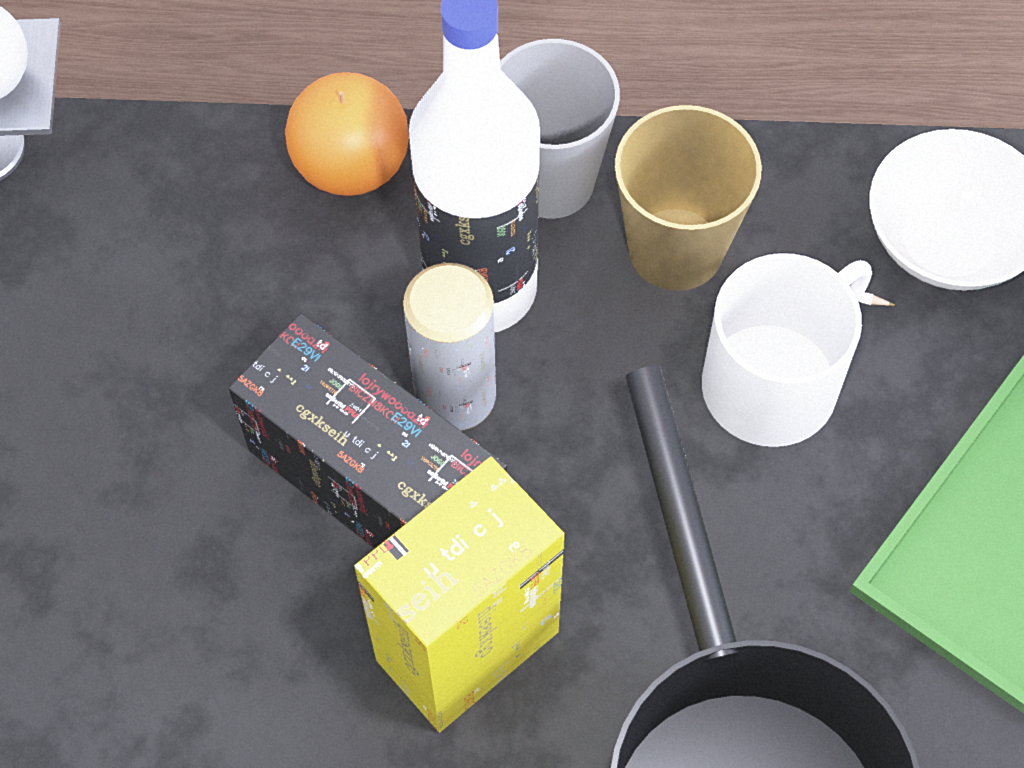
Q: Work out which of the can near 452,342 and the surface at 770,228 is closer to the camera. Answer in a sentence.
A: Pretty sure it's the can near 452,342.
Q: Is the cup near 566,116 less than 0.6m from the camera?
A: no
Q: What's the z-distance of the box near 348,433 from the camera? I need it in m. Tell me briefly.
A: Roughly 1.09m from the viewpoint.
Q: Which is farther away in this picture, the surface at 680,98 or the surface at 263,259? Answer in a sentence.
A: The surface at 680,98 is the more distant one.
